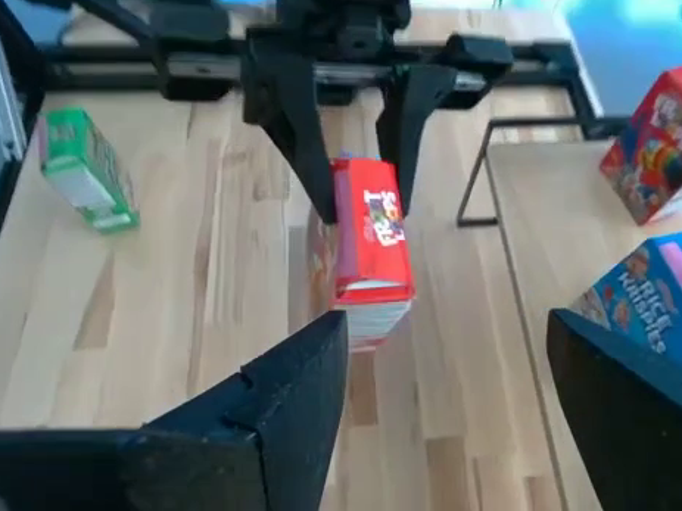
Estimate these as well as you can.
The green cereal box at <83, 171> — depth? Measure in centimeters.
44.9 cm
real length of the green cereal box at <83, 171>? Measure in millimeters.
133 mm
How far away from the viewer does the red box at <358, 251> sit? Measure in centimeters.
20.9 cm
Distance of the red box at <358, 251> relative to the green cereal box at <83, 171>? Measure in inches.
15.0 in
